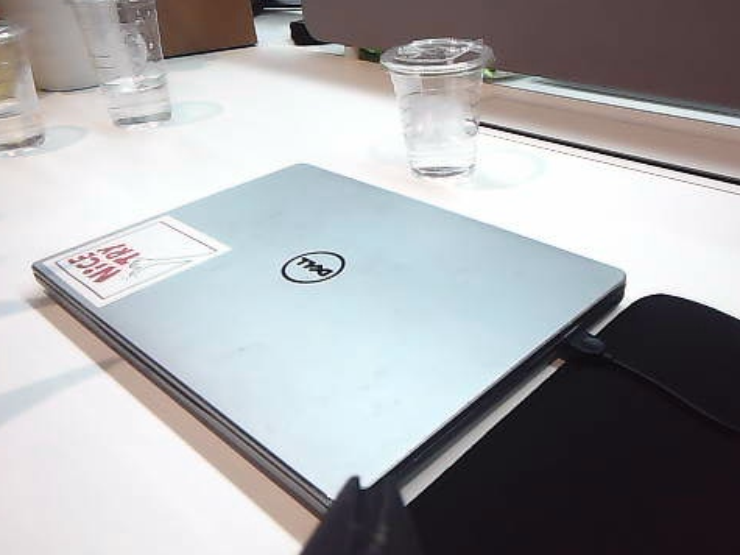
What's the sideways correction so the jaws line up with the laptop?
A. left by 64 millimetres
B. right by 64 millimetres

A. left by 64 millimetres

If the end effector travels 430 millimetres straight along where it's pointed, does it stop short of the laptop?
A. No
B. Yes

A. No

